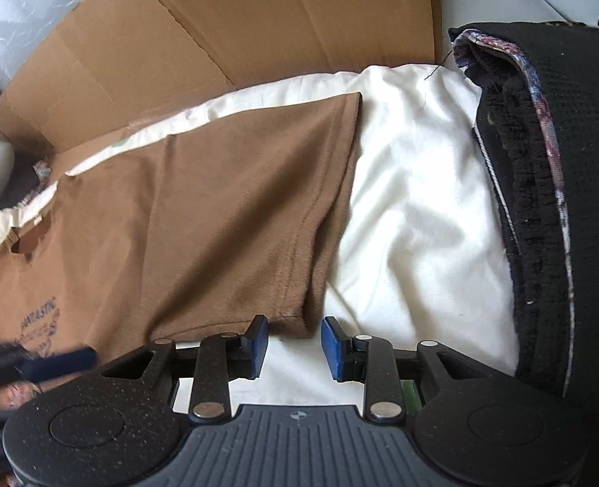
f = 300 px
- Give me the depth of the white sheet located at <416, 204>.
- roughly 17.5 cm
- Estimate how far the white sheet located at <416, 204> lies from pixel <345, 140> in the physical scene.
- roughly 6.8 cm
- How far do you reckon pixel <266, 156> is from pixel <421, 174>?
- roughly 11.2 cm
- Checking: how far is pixel <294, 14> from pixel <281, 196>?
- roughly 17.2 cm
- Q: distance between pixel <168, 41> and pixel <376, 95>?
- roughly 22.8 cm
- Which is further into the scene, pixel <421, 174> or pixel <294, 14>?
- pixel <294, 14>
- Depth reading at pixel <168, 41>?
- roughly 24.7 cm
